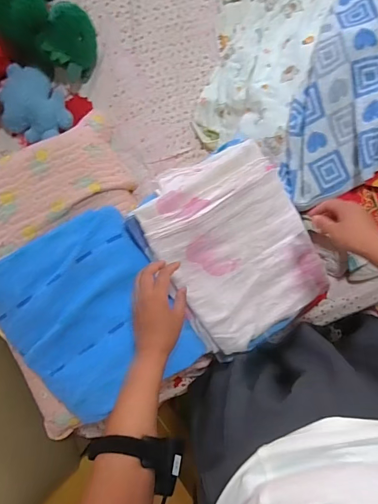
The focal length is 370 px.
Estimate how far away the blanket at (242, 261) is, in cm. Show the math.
Endpoints: (175, 170), (275, 330)
Real span: about 35.5 cm
Span in pixels = sqrt((275 - 175)^2 + (330 - 170)^2) = 189 px
Distance from the camera = focal length * real span / span in pixels = 370 * 35.5 / 189 = 69.5 cm
